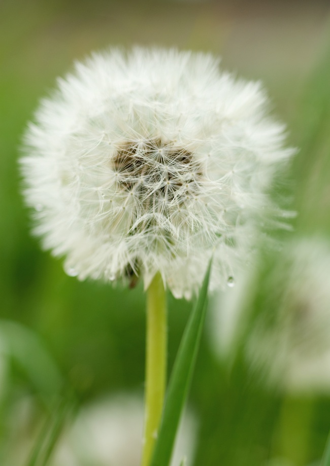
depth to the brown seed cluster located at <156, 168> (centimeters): 13.2
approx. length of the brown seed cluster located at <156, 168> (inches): 0.6
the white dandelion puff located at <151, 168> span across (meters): 0.044
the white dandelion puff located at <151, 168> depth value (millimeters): 133
